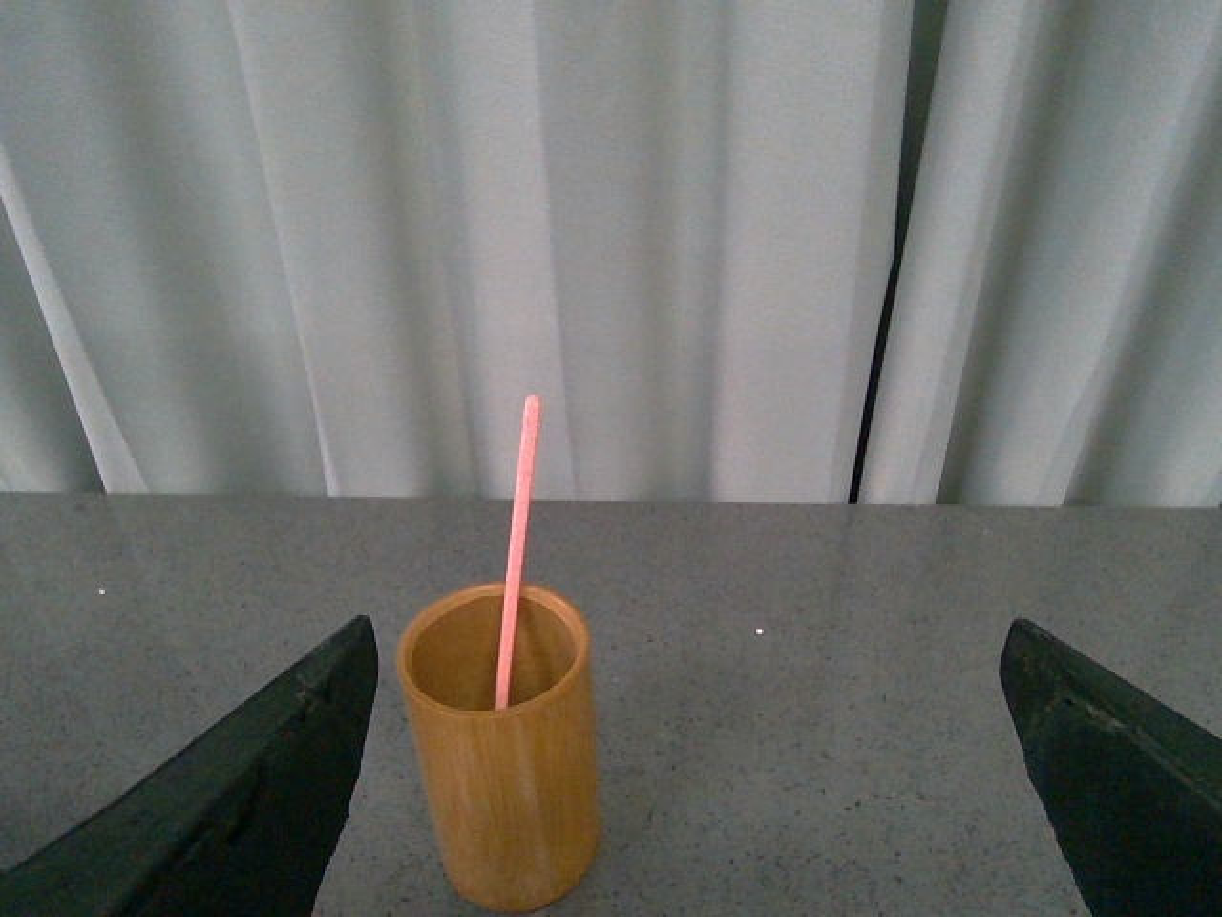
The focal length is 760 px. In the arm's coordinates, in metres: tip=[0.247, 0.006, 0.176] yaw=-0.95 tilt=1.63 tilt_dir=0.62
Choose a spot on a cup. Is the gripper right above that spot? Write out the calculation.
Cup: pixel (510, 774)
Spot straight below the gripper: below the picture
Offset right in the picture ≈ -0.052 m
Offset up in the picture ≈ 0.133 m
Picture right, in the arm's axes = (cos(yaw), sin(yaw)) = (cos(-0.95), sin(-0.95)) = (0.582, -0.813)
Picture up, in the arm's axes = (-sin(yaw), cos(yaw)) = (0.813, 0.582)
Move = offset right × picture right + offset up × picture up = -0.052 × (0.582, -0.813) + 0.133 × (0.813, 0.582) = (0.078, 0.120) m
Target = tip + move = (0.247, 0.006) + (0.078, 0.120) = (0.325, 0.126) m
Distance to move = √(0.078² + 0.120²) = 0.143 m
Lined up (within 0.02 m)? 0.143 ≥ 0.02, so no
